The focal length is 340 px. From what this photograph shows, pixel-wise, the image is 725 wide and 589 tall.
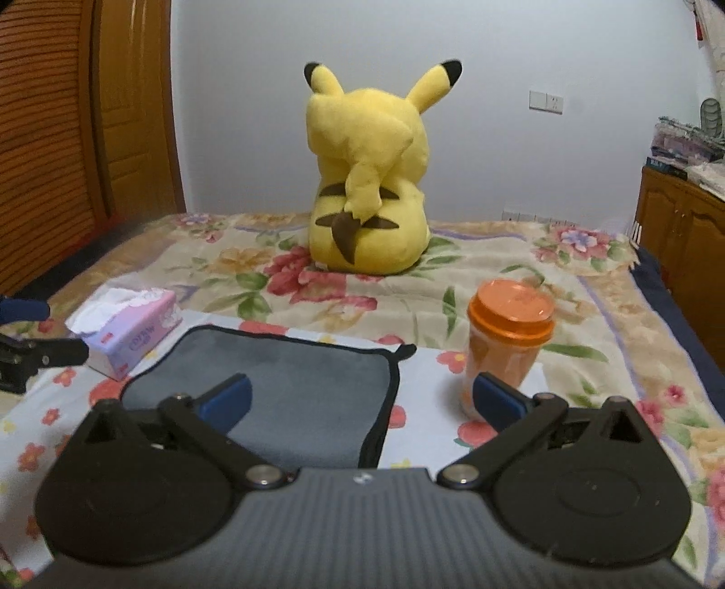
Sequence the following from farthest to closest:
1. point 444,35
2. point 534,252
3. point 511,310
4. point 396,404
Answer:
point 444,35 → point 534,252 → point 396,404 → point 511,310

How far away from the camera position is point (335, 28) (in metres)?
1.194

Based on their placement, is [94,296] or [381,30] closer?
[94,296]

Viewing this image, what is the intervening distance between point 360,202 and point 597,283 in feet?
1.748

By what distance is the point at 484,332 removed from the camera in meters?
0.267

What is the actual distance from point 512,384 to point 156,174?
1.954 metres

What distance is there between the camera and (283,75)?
1.353m

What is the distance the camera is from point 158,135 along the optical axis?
4.783 feet

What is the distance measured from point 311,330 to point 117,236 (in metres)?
0.728

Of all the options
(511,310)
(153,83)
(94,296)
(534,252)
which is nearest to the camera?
(511,310)

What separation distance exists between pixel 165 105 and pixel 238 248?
1424mm

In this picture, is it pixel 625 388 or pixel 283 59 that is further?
pixel 283 59

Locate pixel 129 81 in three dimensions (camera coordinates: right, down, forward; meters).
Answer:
(-1.211, -1.110, 1.120)

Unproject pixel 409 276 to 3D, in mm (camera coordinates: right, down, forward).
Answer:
(81, -41, 617)

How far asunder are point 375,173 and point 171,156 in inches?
66.28

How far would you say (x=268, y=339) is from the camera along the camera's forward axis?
43.4cm

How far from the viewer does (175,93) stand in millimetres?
1461

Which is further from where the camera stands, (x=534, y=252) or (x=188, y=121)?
(x=188, y=121)

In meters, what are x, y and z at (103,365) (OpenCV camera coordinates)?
(-0.351, 0.090, 0.342)

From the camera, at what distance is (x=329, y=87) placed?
0.626m

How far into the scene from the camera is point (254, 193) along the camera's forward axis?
1.720m

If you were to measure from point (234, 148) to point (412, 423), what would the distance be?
5.781 feet

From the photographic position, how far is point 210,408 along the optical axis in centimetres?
9.4
